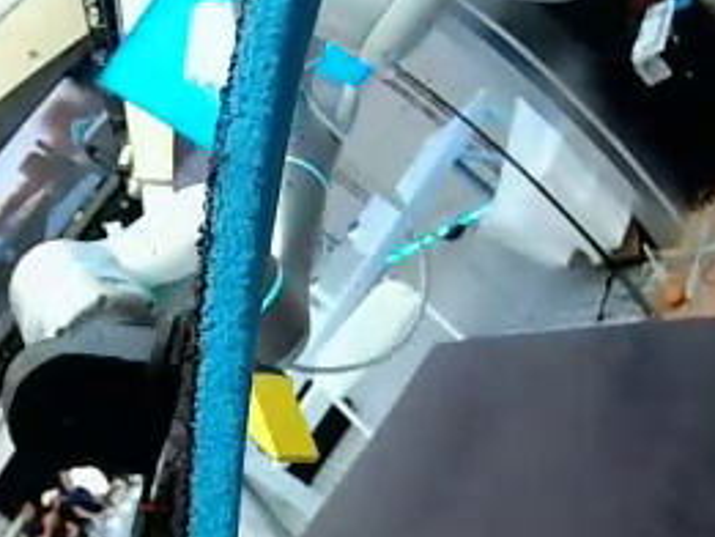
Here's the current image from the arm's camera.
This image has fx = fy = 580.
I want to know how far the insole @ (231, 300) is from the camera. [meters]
0.062

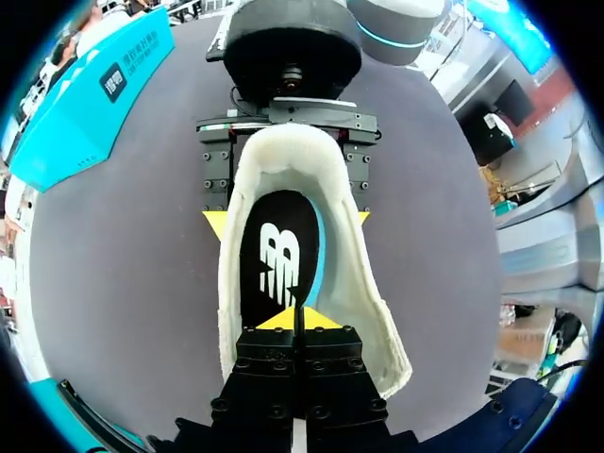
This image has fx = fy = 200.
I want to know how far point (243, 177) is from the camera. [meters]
0.088

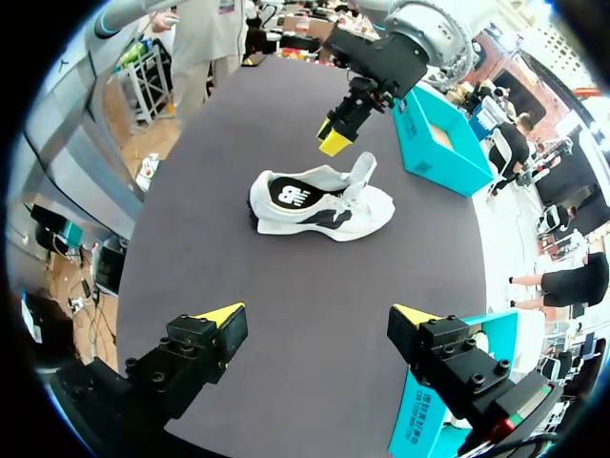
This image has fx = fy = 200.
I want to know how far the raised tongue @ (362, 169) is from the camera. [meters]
0.302

